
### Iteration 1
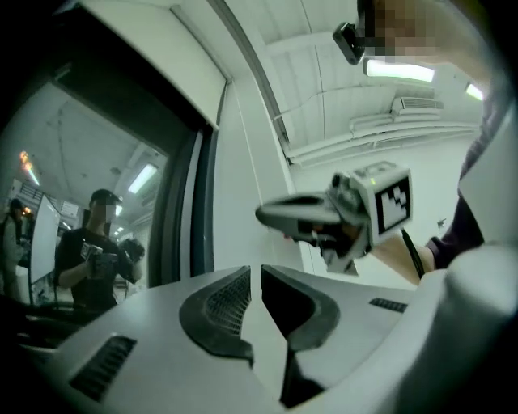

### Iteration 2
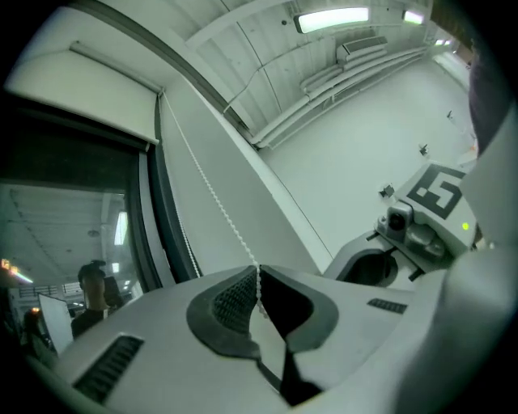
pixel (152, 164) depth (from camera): 12.9 inches
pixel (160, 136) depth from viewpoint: 16.2 inches
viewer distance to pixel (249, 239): 8.5 inches
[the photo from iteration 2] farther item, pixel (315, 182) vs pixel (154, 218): pixel (315, 182)
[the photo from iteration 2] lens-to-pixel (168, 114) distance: 17.3 inches
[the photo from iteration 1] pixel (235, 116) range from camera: 20.5 inches
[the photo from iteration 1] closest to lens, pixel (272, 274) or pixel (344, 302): pixel (344, 302)
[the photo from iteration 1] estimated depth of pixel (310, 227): 5.4 inches
